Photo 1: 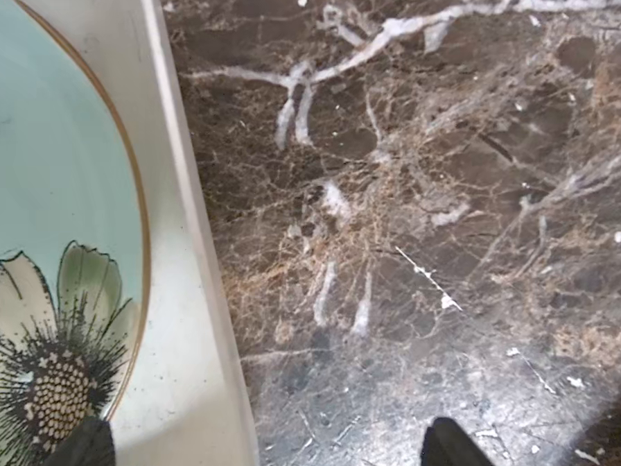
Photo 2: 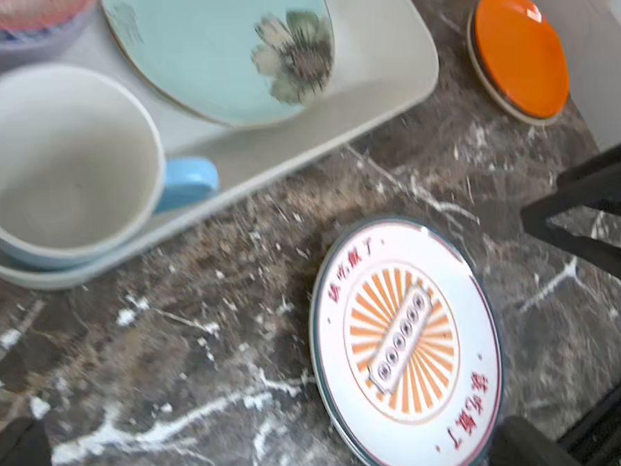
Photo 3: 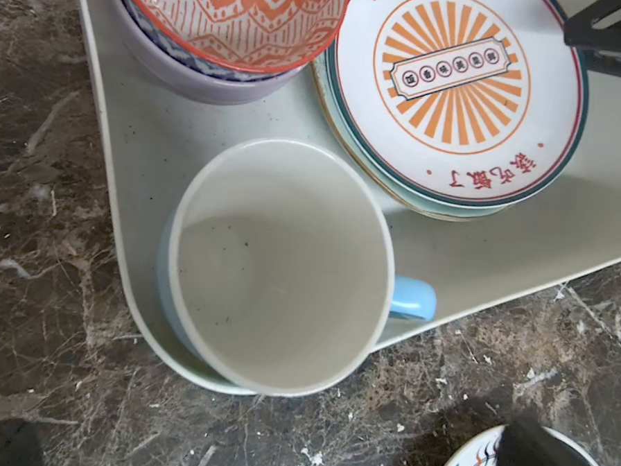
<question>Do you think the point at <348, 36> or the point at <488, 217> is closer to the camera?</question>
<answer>the point at <348, 36></answer>
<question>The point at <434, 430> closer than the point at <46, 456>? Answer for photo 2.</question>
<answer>nope</answer>
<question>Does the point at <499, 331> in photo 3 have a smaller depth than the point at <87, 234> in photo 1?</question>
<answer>nope</answer>
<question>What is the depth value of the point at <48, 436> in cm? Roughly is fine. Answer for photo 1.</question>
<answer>17cm</answer>
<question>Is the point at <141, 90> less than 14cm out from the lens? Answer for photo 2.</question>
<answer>nope</answer>
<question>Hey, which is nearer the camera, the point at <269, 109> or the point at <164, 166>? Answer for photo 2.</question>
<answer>the point at <164, 166></answer>
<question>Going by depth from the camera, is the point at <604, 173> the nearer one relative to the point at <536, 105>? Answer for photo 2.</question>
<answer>yep</answer>
